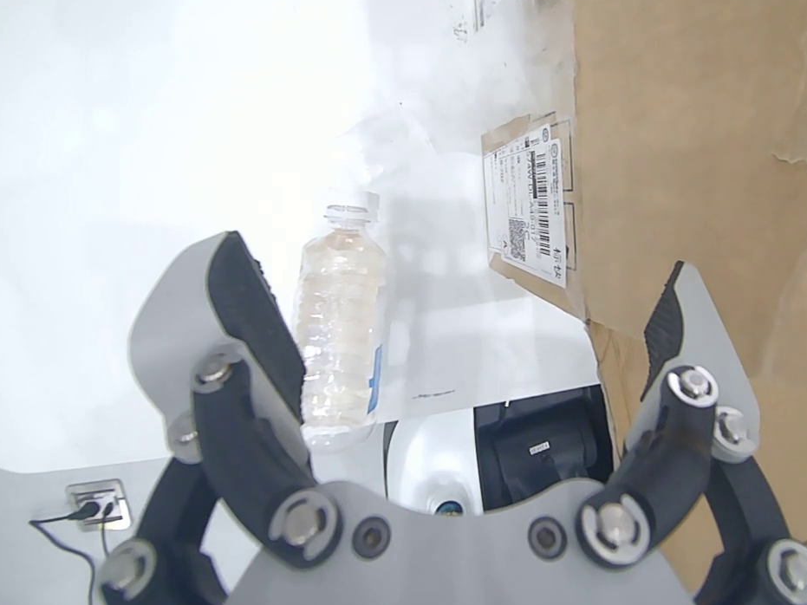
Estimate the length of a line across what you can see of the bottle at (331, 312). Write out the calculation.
Actual size ≈ 6.5 cm
Endpoints: (295, 311), (384, 315)
Size in pixels = √((384 − 295)² + (315 − 311)²) = 89 px
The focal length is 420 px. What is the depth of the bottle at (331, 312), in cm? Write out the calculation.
Distance = focal length × actual size ÷ size in pixels = 420 × 6.5 ÷ 89 = 30.7 cm
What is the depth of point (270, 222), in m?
0.306
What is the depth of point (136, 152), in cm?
27.7
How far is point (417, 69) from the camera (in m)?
0.315
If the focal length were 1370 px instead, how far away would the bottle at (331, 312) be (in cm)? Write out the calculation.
Distance = focal length × actual size ÷ size in pixels = 1370 × 6.5 ÷ 89 = 100.1 cm
